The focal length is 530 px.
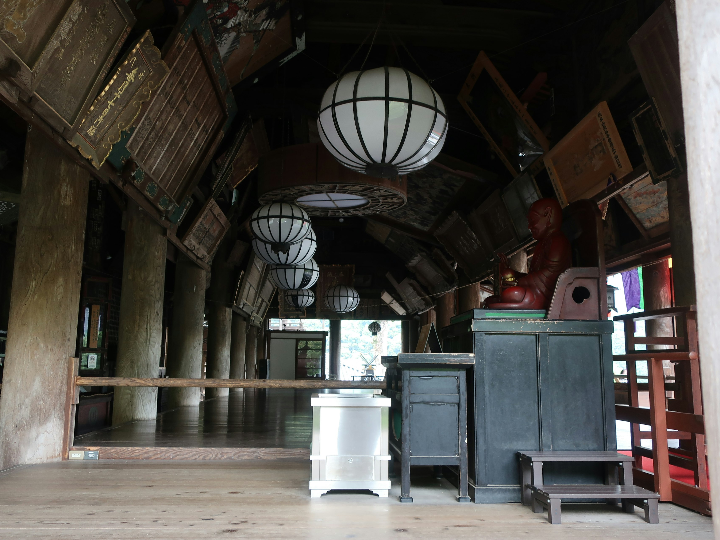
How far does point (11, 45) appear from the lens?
2790 mm

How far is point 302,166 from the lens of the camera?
5.88m

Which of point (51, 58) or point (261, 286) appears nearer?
point (51, 58)

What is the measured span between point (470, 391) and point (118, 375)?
14.3 ft

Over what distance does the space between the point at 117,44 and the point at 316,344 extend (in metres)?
14.3

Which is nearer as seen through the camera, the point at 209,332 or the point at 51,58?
the point at 51,58

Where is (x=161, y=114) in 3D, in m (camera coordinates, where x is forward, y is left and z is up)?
(4.84, 1.81, 1.42)

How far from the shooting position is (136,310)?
6.05 meters

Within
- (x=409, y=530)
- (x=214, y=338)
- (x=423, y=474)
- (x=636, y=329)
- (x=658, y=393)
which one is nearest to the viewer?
(x=409, y=530)

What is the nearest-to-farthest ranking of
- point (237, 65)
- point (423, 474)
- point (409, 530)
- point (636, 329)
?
point (409, 530) → point (423, 474) → point (237, 65) → point (636, 329)

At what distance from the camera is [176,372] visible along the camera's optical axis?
832 centimetres

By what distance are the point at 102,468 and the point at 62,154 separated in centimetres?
226

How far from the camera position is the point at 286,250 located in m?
6.82

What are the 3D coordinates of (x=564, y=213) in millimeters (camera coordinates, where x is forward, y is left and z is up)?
(3471, -1335, 370)

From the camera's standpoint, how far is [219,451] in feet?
12.9

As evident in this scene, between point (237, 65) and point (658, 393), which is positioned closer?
point (658, 393)

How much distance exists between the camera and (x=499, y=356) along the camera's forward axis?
2.97m

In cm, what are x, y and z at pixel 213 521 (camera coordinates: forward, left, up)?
(237, 65, -112)

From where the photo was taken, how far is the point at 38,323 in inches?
148

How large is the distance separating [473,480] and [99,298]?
7.22m

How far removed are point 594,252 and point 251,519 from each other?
235 cm

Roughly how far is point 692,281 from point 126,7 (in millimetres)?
4177

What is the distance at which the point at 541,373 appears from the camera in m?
2.95
